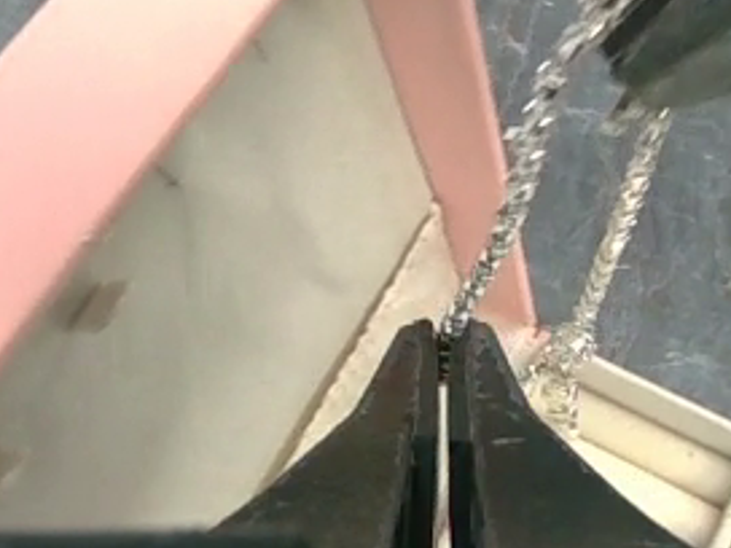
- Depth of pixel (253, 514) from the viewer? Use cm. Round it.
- 9 cm
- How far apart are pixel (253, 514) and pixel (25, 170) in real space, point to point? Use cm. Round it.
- 5 cm
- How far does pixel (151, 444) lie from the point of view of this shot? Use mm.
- 181 mm
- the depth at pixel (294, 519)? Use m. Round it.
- 0.08 m
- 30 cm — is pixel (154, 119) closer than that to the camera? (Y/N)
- Y
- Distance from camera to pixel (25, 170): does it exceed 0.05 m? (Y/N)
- Y
